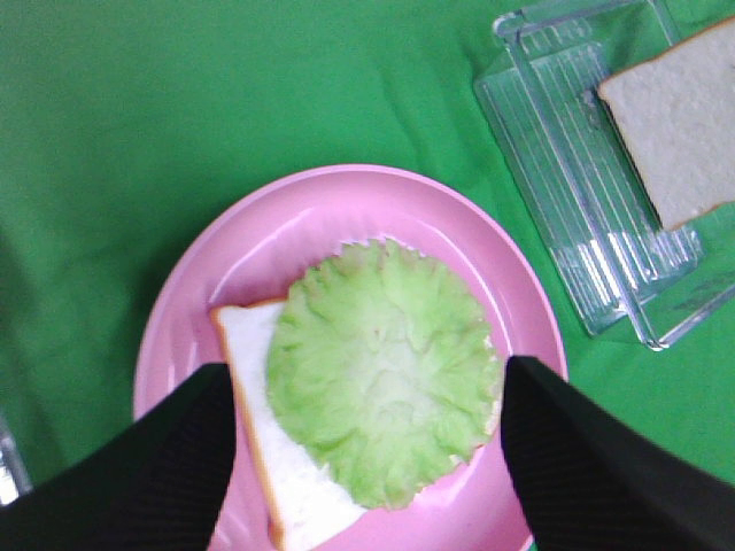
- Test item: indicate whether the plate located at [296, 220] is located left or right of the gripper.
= left
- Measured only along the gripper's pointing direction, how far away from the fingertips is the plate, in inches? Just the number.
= 6.3
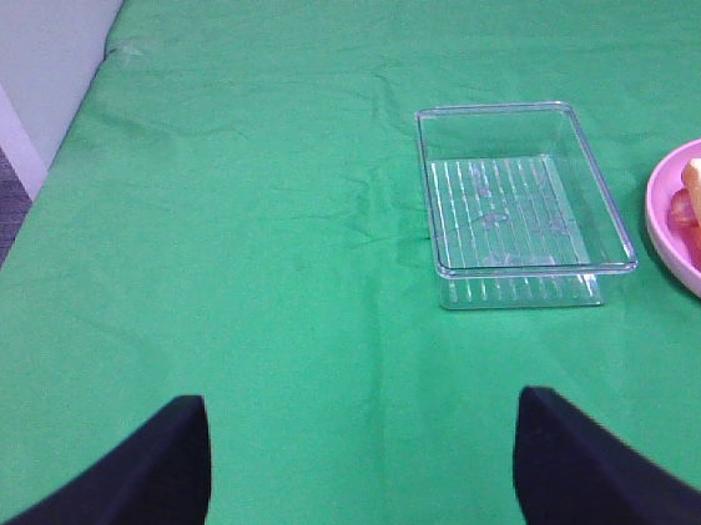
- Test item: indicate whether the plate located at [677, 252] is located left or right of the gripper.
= right
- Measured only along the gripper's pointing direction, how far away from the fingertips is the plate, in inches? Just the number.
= 13.6
